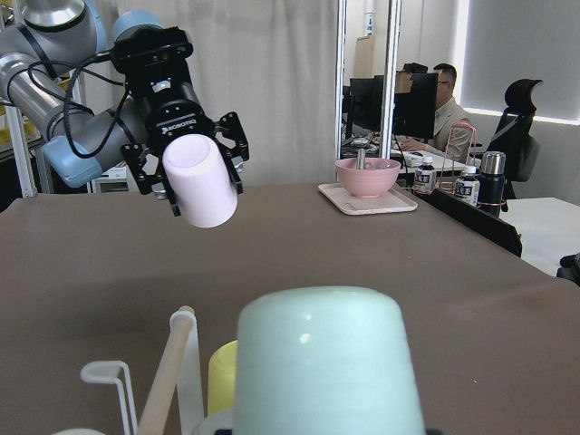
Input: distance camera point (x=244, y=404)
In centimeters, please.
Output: I'd estimate 11.8 cm.
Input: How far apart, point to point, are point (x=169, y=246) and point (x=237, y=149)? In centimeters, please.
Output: Estimated: 49.4 cm.
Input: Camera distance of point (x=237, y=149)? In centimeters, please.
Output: 49.5 cm, roughly.
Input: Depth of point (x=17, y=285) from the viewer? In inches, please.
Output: That's 29.3 in.
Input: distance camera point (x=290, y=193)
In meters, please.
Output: The depth is 1.327 m.
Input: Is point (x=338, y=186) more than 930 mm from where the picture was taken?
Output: yes
